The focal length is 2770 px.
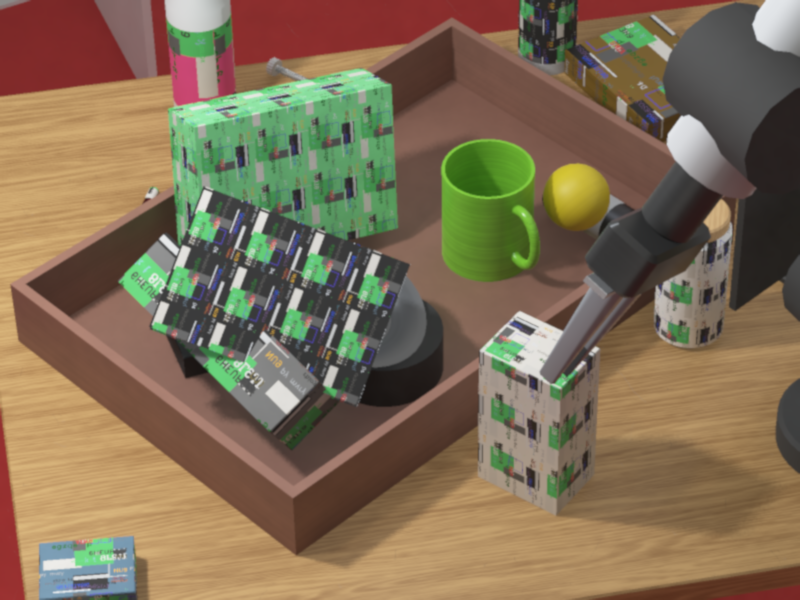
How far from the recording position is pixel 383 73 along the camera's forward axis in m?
2.91

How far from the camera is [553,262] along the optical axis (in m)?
2.78

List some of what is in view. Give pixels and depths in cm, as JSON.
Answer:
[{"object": "ball", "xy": [576, 197], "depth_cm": 271.6}, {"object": "bolt", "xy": [278, 69], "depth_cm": 300.4}]

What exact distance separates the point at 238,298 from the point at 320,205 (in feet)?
0.73

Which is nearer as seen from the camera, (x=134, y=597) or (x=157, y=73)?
(x=134, y=597)

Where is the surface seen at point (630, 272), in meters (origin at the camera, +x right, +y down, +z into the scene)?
(0.182, -0.022, 2.186)

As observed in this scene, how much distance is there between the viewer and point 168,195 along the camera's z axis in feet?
9.03

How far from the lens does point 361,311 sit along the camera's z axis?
2.55 m

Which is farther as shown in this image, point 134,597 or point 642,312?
point 642,312

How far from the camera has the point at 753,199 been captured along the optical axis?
250.5 centimetres

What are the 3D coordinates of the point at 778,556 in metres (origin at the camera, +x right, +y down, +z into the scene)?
(0.339, 0.230, 2.485)

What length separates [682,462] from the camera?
2.57 meters

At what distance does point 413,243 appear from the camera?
2803 millimetres

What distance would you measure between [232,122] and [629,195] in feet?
1.46

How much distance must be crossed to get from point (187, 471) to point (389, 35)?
6.665 ft

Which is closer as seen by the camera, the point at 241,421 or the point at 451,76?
the point at 241,421

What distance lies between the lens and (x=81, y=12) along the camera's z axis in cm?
456.7

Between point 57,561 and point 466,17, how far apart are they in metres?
2.24
